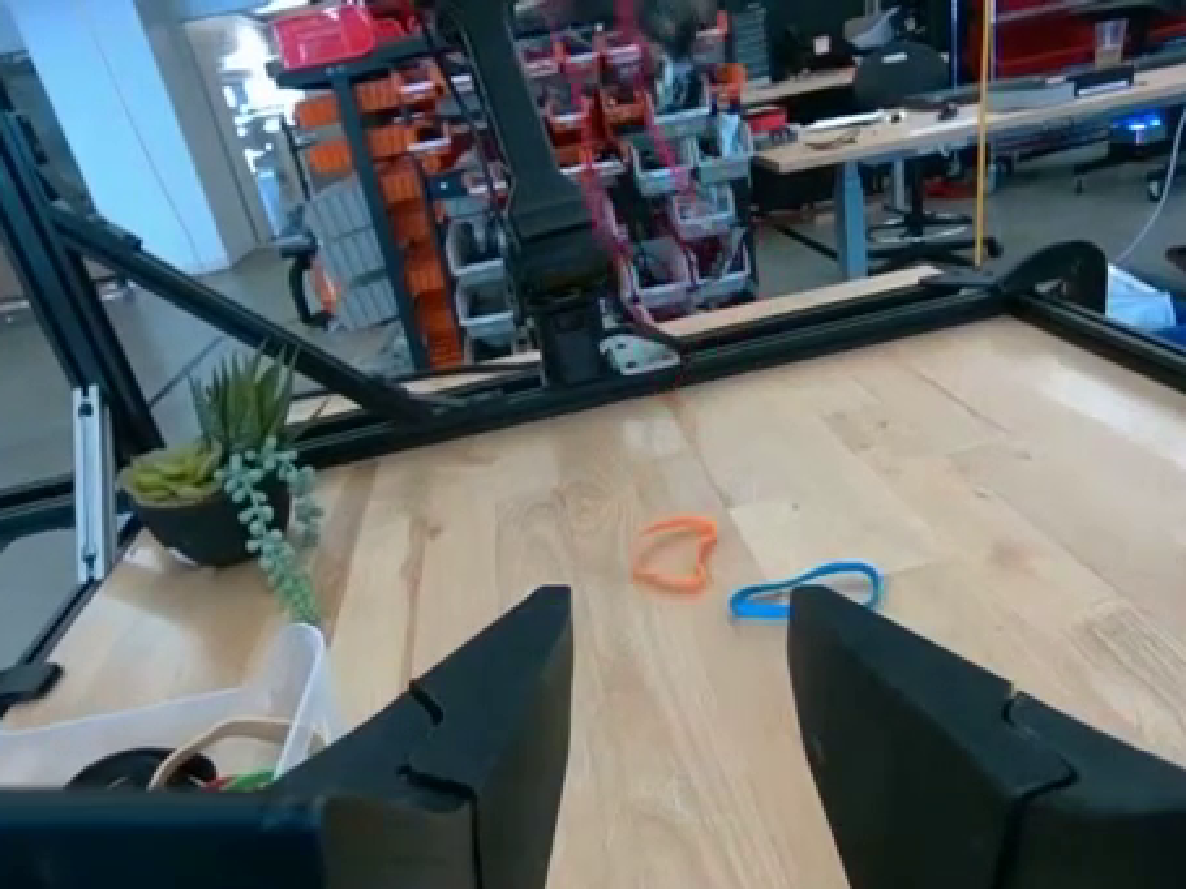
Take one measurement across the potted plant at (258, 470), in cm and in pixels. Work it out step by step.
True span ≈ 11.1 cm
Opposite edges: (208, 565), (289, 413)
Apparent span = √((289 - 208)² + (565 - 413)²) = 172 px
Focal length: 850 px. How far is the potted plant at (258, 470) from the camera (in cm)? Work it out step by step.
Depth = focal length × true span / apparent span = 850 × 11.1 / 172 = 54.9 cm
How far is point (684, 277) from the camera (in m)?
2.20
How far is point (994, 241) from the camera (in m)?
3.35
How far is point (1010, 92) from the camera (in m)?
2.24
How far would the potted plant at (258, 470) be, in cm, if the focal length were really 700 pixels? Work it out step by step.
Depth = focal length × true span / apparent span = 700 × 11.1 / 172 = 45.2 cm
